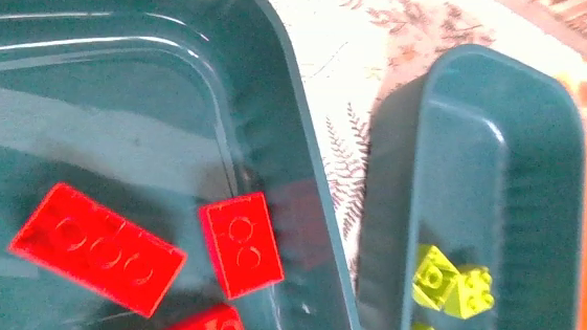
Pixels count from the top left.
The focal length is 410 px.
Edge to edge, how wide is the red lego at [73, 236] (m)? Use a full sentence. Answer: A gripper closing on the red lego at [73, 236] needs an opening of about 0.033 m.
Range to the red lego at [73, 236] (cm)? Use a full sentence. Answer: From the viewpoint of this photo, the red lego at [73, 236] is 17.4 cm away.
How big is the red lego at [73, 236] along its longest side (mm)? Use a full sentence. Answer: In the real world, the longest dimension of the red lego at [73, 236] is about 64 mm.
